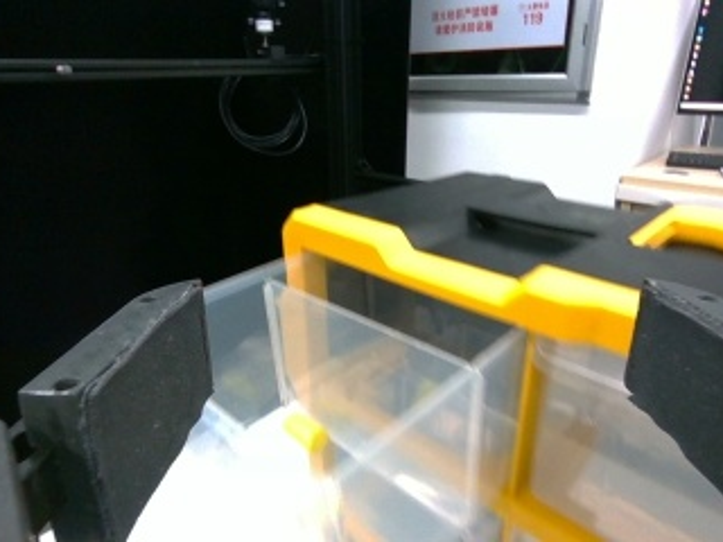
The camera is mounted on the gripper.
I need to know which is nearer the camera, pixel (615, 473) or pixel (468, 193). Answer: Pixel (615, 473) is closer.
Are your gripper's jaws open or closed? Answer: The gripper's jaws are wide open.
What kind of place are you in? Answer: It looks like an indoor workspace, with a white wall and a monitor on a desk in the background.
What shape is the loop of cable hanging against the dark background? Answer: Roughly circular
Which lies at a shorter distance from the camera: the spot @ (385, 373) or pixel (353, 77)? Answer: Pretty sure it's the spot @ (385, 373).
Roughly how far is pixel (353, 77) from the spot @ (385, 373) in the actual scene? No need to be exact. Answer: It's about 1204 mm.
